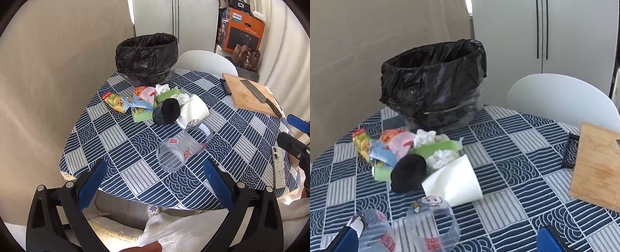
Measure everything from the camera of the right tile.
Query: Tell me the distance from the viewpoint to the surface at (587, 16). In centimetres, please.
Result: Estimated at 108.3 cm.
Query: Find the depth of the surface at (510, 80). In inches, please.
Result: 63.4 in.
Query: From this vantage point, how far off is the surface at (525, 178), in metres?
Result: Depth: 0.403 m.
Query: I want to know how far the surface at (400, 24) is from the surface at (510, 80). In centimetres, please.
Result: I get 92.8 cm.
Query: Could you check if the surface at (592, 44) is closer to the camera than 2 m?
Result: yes
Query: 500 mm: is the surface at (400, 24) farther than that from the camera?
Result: yes
